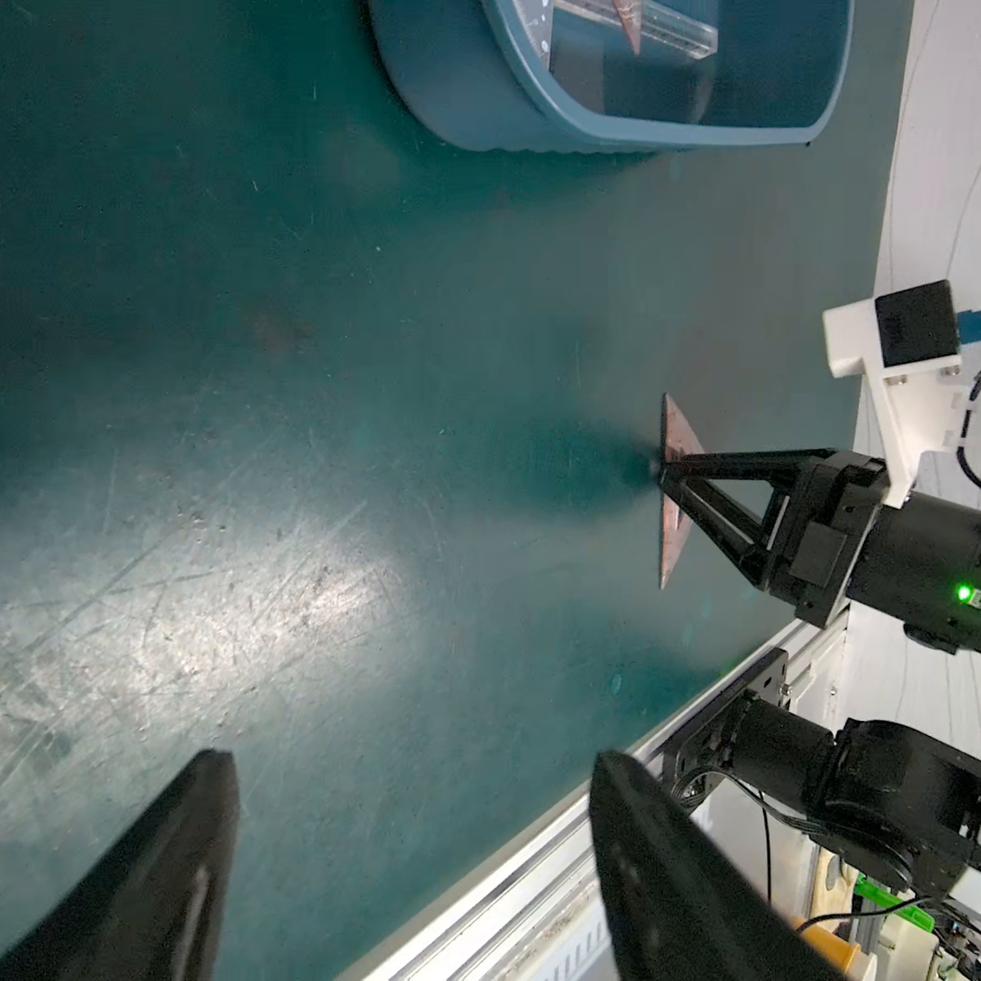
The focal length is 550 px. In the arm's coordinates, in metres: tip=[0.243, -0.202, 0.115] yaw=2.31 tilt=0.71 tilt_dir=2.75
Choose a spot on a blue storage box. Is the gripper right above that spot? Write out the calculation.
Blue storage box: at (596, 76)
Spot straight below the gripper: (215, 595)
Gap right in the image ≈ 0.180 m
Gap up in the image ≈ 0.187 m
Image right, in the arm's axes = (cos(yaw), sin(yaw)) = (cos(2.31), sin(2.31)) = (-0.674, 0.739)
Image up, in the arm's axes = (-sin(yaw), cos(yaw)) = (-0.739, -0.674)
Move = gap right × image right + gap up × image up = 0.180 × (-0.674, 0.739) + 0.187 × (-0.739, -0.674) = (-0.260, 0.007) m
Goal = tip + move = (0.243, -0.202) + (-0.260, 0.007) = (-0.017, -0.195) m
Distance to move = √((-0.260)² + 0.007²) = 0.260 m
Lined up (within 0.02 m)? 0.260 ≥ 0.02, so no
